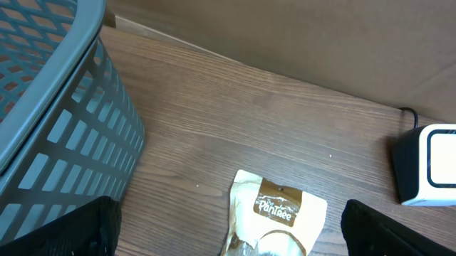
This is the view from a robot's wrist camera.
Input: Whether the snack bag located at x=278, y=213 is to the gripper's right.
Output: Yes
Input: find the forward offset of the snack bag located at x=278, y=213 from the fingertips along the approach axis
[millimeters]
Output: Around 192 mm
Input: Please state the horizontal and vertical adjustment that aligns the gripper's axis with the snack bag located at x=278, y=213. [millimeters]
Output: Right 77 mm / down 203 mm
